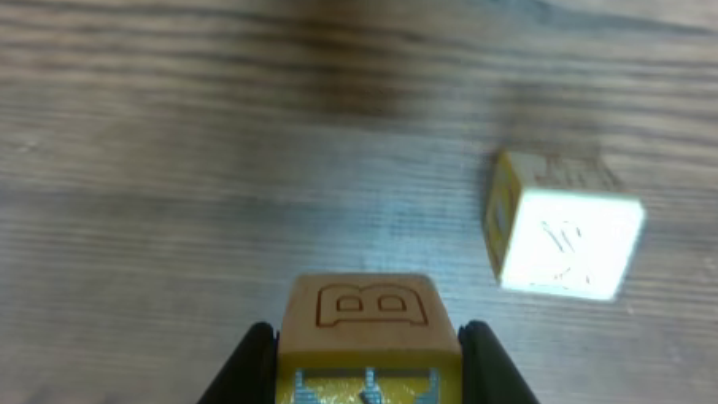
Give the depth of the spot at (188, 285) relative to the camera.
a. 18 centimeters
b. 30 centimeters
c. 11 centimeters
a
Give the depth of the spot at (91, 54) relative to the camera.
a. 15 centimeters
b. 8 centimeters
a
Give the depth of the spot at (370, 341) relative to the camera.
a. 8 centimeters
b. 25 centimeters
c. 14 centimeters
a
Give the depth of the spot at (561, 70) relative to the camera.
a. 46 centimeters
b. 26 centimeters
c. 85 centimeters
d. 14 centimeters
d
Give the depth of the spot at (91, 301) relative to the camera.
a. 19 centimeters
b. 5 centimeters
c. 10 centimeters
a
